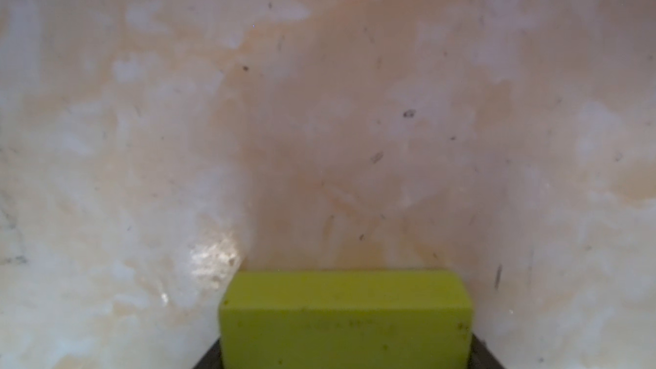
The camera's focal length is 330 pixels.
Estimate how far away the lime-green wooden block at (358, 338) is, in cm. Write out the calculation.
True size ≈ 6.0 cm
Edge pixels: (220, 339), (470, 338)
Size in the image = √((470 - 220)² + (339 - 338)²) = 250 px
Distance = focal length · true size / size in the image = 330 · 6.0 / 250 = 7.9 cm
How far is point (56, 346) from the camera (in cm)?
9.7
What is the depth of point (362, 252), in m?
0.09
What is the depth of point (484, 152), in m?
0.08
